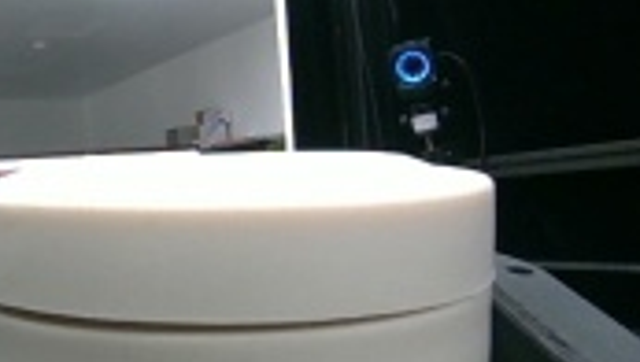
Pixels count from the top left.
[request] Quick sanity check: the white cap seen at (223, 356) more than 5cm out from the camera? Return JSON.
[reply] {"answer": true}
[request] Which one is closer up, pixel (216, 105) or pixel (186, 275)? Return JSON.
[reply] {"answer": "pixel (186, 275)"}
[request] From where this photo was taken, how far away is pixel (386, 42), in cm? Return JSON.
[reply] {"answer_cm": 130}
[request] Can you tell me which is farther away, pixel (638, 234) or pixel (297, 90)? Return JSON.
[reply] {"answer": "pixel (297, 90)"}
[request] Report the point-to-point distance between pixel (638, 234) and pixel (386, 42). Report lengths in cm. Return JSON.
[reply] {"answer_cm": 45}
